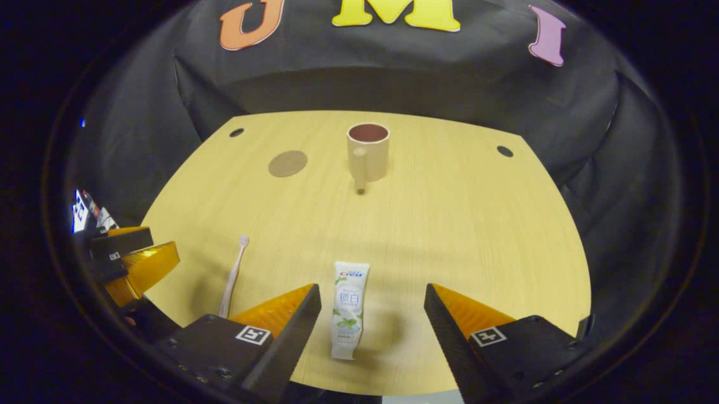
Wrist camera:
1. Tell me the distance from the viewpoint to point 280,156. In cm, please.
45.6 centimetres
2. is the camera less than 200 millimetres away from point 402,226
no
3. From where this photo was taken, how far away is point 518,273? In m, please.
0.230 metres
